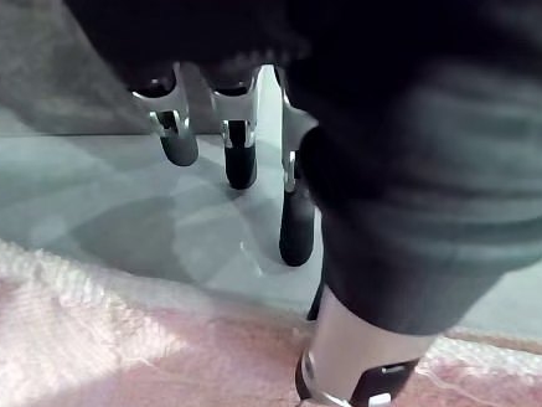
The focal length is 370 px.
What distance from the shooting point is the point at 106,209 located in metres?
0.144

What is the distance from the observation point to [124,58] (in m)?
0.102

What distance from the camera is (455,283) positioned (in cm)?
6.0

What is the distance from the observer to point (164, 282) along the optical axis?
0.436ft

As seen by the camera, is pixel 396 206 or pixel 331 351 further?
pixel 331 351

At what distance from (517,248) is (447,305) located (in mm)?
16

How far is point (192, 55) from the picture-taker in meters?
0.100

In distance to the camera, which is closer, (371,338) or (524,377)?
(371,338)

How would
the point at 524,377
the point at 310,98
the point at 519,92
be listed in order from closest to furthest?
the point at 519,92
the point at 310,98
the point at 524,377

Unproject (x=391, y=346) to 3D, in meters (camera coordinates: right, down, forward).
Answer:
(0.025, 0.030, 0.075)

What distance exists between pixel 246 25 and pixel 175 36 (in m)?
0.020

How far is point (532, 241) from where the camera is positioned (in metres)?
0.056

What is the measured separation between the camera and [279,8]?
68mm

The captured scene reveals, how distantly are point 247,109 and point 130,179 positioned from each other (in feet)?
0.181

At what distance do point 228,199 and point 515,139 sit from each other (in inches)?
4.48

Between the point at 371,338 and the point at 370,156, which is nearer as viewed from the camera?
the point at 370,156

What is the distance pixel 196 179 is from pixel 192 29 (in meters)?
0.101

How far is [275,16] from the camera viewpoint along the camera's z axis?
0.070m

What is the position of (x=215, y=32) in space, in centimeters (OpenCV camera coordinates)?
(-1.3, -3.9, 9.0)

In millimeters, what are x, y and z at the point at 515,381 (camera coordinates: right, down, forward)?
(71, 52, 102)

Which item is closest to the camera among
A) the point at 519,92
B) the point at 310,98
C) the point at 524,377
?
the point at 519,92

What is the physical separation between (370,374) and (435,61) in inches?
2.65

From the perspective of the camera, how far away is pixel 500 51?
0.043 meters
